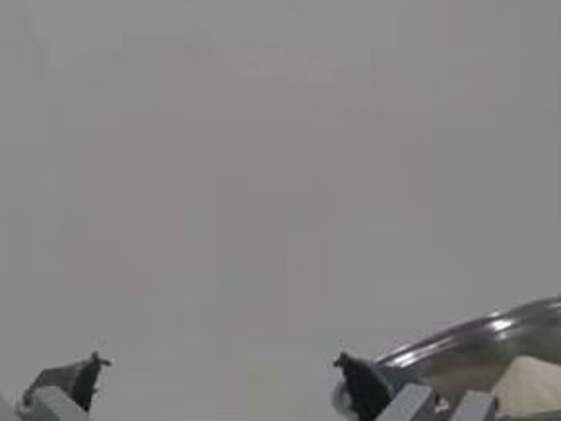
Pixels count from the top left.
Question: Find the depth of pixel (61, 24). Give it in cm. No need to be exact.
Answer: 62 cm.

Question: Say the depth of the bun at (546, 387). Give it in cm. No need to be exact.
Answer: 40 cm.

Question: What's the z-distance of pixel (546, 416) from the camera (cm)? No need to be exact.
Answer: 22 cm.

Question: How far is pixel (445, 150) from me, looking through this camera (cm)? No need to be exact.
Answer: 74 cm.

Question: what's the real distance the bun at (546, 387) to pixel (272, 12)
Give it in cm. No need to be exact.
Answer: 47 cm.

